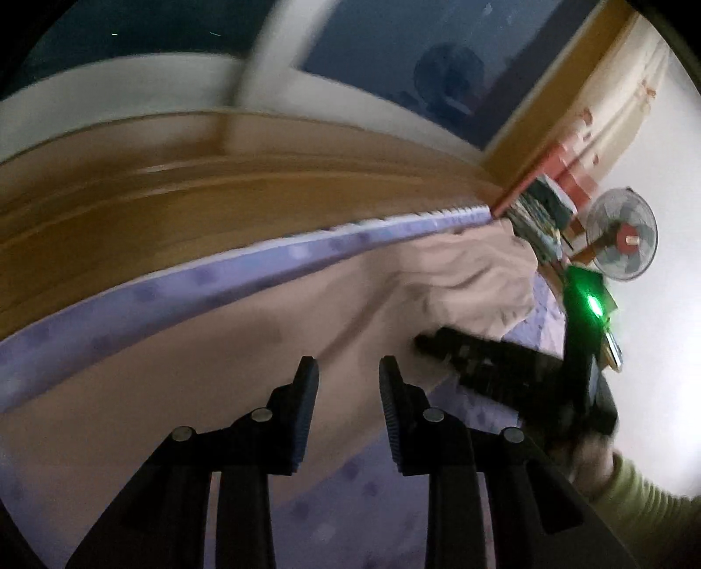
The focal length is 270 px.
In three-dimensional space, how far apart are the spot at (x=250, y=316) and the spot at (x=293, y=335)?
0.031 m.
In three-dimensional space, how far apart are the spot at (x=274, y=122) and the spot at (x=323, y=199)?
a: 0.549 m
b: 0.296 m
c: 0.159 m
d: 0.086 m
d: 0.086 m
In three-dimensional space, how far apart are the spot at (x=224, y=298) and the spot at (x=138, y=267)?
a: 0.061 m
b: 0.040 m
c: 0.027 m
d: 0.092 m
a: 0.061 m
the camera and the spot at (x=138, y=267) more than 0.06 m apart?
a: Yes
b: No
a: Yes
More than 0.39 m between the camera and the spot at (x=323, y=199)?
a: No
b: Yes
a: No
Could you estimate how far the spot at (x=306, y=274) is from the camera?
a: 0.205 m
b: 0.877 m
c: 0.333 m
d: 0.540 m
a: 0.205 m
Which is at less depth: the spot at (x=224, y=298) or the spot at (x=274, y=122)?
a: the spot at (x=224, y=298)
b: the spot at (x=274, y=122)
a: the spot at (x=224, y=298)
